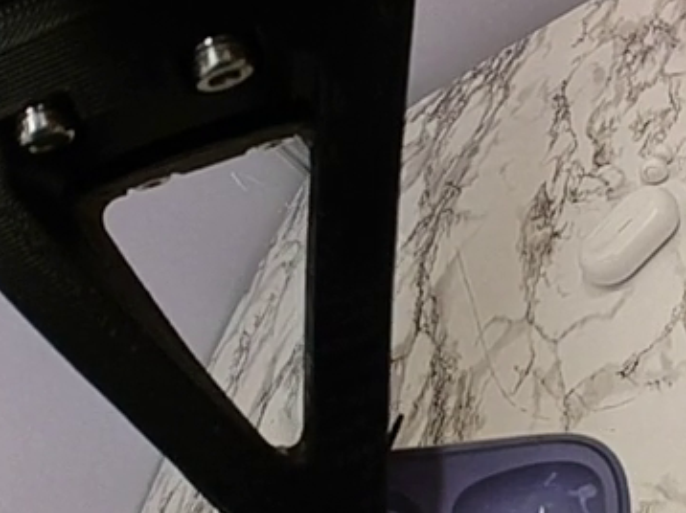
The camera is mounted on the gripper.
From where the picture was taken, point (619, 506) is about 9.2 cm away.
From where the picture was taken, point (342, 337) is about 7.8 cm away.
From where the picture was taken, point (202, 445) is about 7.8 cm away.
